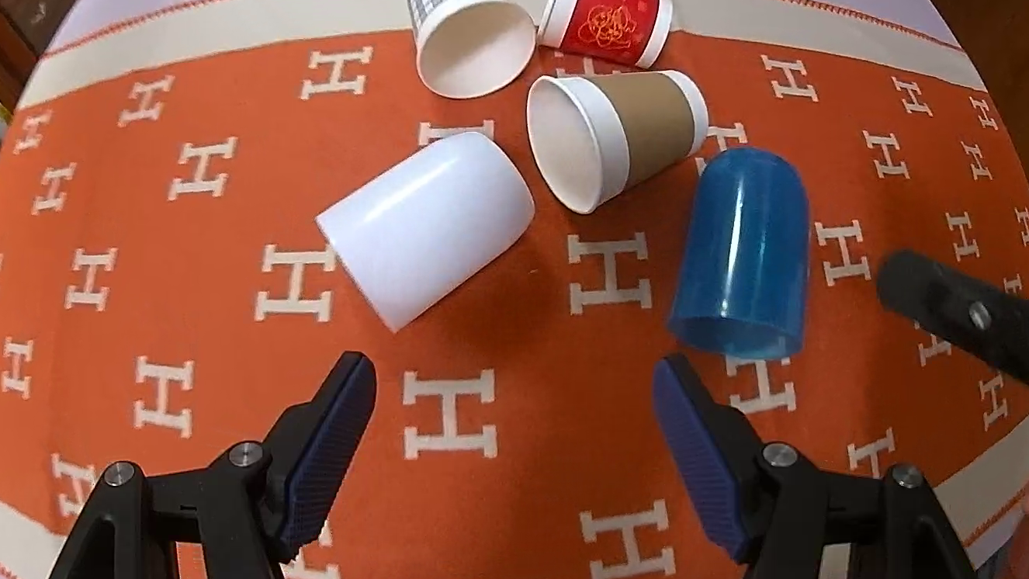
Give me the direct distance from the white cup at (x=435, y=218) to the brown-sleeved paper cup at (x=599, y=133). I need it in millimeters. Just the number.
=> 85
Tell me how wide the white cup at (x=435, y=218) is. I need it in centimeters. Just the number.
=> 6.3
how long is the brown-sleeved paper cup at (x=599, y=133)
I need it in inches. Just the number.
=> 3.9
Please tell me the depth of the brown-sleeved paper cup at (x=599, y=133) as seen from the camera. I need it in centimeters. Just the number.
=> 21.8
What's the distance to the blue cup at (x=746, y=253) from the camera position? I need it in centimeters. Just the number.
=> 20.7
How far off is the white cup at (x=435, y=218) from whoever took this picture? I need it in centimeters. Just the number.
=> 21.1
